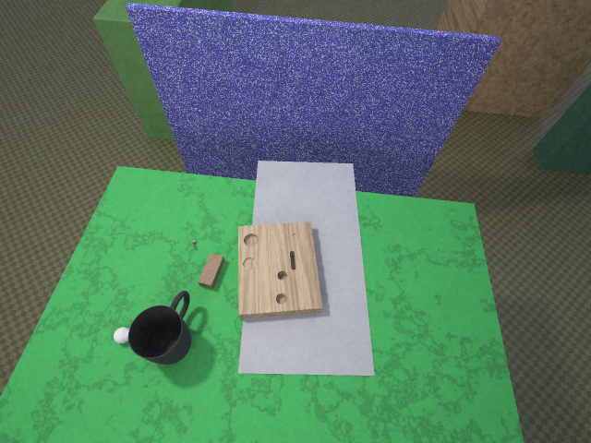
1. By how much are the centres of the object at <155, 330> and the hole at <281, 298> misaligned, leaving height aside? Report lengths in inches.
7.9
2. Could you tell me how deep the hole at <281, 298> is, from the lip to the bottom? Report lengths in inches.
0.4
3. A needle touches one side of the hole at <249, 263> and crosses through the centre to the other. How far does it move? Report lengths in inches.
1.0
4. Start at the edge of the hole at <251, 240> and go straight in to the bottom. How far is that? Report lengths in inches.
0.4
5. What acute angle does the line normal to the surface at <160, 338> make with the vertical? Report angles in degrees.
0
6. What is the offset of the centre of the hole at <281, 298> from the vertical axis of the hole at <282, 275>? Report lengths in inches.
1.7
